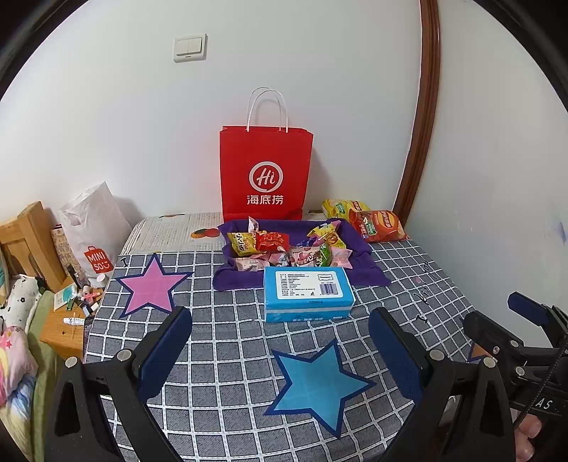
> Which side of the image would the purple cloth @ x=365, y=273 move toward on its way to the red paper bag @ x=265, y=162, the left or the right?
Left.
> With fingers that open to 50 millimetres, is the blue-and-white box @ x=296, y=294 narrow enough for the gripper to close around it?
No.
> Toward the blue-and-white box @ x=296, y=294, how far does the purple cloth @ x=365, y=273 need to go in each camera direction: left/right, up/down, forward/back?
Left 161 millimetres / down 21 millimetres / back 94 millimetres.
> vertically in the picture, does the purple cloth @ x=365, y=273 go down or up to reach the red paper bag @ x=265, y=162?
Up.
